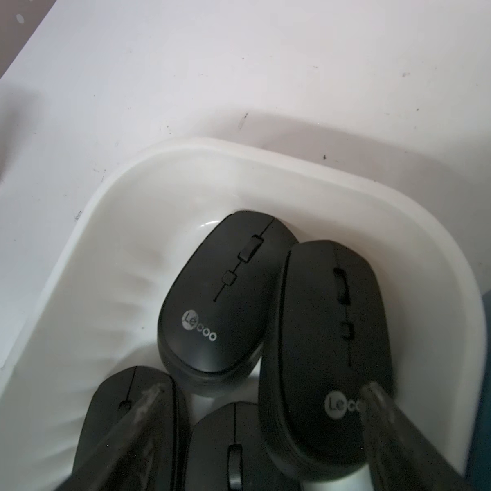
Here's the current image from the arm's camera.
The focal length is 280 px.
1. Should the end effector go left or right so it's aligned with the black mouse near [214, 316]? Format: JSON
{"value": "left"}
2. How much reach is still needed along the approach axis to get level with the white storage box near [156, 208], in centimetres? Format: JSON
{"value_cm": 7.8}
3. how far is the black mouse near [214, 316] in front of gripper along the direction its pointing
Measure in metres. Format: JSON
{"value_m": 0.045}
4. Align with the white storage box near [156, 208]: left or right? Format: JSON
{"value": "left"}
